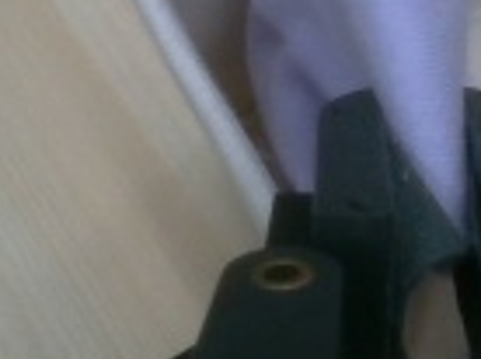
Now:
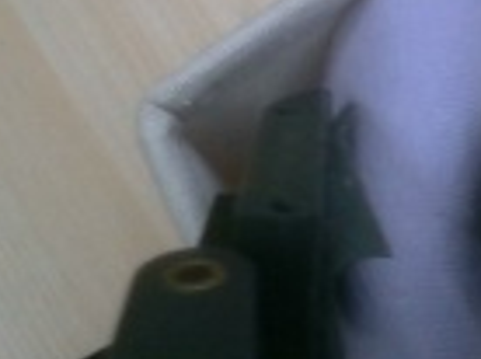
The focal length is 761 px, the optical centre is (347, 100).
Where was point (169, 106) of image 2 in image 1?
out of view
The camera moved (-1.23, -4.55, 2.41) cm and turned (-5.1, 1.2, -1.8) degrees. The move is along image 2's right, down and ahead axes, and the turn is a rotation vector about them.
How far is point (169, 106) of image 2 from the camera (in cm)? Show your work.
In image 1: out of view, so can't triangulate
Estimated depth ≈ 11.0 cm
